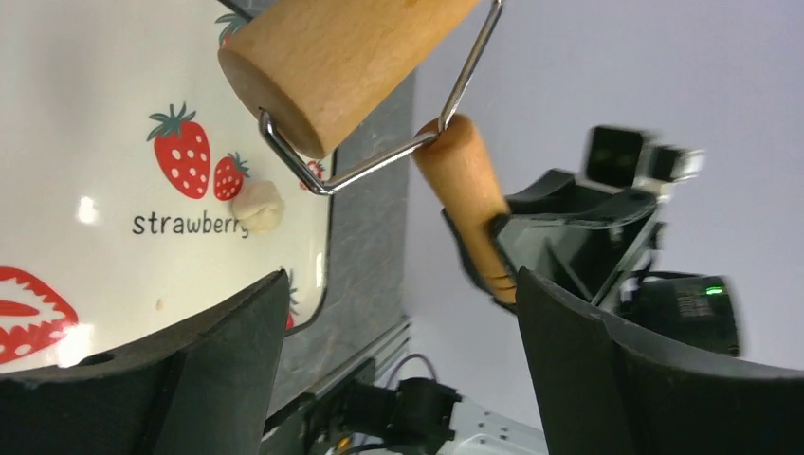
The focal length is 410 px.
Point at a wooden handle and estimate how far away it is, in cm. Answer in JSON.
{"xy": [453, 163], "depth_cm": 17.1}
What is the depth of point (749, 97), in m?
0.648
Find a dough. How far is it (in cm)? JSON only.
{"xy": [258, 204], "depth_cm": 31.9}
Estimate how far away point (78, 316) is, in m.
0.219
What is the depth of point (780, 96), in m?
0.636
